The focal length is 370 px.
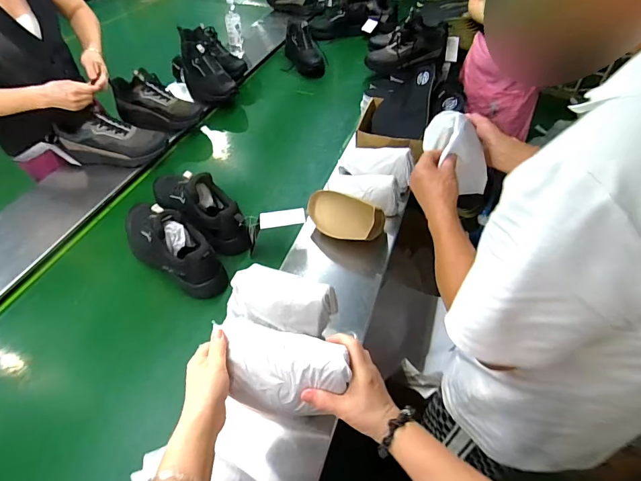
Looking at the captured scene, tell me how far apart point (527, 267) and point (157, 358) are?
30.36 inches

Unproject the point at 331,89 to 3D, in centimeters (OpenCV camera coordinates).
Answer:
(4.3, -58.5, 144.9)

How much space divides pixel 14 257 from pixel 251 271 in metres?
0.660

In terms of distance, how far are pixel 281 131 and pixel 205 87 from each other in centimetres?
32.0

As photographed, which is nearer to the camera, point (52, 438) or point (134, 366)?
point (52, 438)

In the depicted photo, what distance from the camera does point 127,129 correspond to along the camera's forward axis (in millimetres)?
1103

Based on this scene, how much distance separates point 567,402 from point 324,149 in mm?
990

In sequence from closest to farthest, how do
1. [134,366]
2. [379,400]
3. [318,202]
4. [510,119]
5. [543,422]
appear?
[379,400], [543,422], [134,366], [318,202], [510,119]

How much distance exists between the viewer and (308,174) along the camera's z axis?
3.928 feet

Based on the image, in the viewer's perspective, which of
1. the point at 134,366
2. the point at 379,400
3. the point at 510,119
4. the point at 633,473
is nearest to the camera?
the point at 379,400

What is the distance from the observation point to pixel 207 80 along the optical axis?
53.62 inches

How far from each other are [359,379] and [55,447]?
617 mm

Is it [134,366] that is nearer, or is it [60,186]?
[134,366]

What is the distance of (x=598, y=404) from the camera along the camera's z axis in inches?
16.82

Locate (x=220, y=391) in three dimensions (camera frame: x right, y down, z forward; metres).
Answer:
(-0.113, 0.171, 0.422)

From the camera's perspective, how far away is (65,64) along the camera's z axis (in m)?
1.070

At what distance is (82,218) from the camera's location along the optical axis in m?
1.005

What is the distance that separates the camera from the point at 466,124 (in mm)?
658

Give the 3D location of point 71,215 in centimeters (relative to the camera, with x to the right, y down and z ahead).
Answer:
(-67.3, -6.6, 101.1)

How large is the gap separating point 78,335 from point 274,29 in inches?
72.86

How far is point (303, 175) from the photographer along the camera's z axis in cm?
120.5

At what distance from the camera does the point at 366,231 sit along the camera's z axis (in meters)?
0.854

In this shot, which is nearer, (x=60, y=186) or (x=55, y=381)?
(x=55, y=381)
